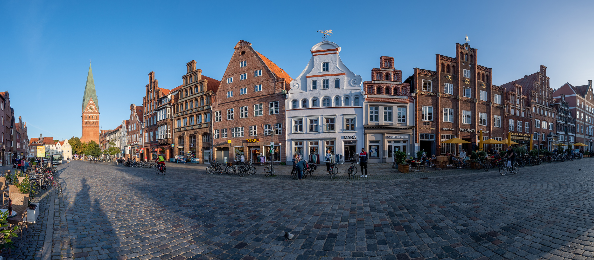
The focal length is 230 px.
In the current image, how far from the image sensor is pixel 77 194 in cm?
1028

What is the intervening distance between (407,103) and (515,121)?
76.8 ft

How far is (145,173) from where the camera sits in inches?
823

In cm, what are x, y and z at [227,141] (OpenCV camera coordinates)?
(-1024, 168, 3406)

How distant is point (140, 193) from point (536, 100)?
194 feet

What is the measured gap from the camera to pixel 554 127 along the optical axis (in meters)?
45.9

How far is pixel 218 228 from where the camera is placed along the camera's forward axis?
5.41 m

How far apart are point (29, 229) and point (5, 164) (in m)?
54.7

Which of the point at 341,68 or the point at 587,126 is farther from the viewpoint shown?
the point at 587,126

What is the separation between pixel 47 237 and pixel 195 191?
5440 millimetres

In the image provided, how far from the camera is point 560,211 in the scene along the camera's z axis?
6227 millimetres

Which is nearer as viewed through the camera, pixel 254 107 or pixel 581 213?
pixel 581 213

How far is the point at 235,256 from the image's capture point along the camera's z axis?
4.05 meters

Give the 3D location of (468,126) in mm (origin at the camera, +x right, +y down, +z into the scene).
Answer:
(22686, -431, 30828)

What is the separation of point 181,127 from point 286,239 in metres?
41.3

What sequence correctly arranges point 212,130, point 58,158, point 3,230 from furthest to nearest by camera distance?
point 58,158, point 212,130, point 3,230

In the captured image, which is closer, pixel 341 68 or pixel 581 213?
pixel 581 213

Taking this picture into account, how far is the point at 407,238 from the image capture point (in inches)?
184

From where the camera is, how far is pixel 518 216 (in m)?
5.87

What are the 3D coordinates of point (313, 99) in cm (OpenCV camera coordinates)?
(196, -372, 2817)

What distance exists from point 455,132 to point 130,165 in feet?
147

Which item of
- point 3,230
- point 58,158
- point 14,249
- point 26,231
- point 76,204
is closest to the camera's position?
point 3,230

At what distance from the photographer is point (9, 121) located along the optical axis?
4309cm
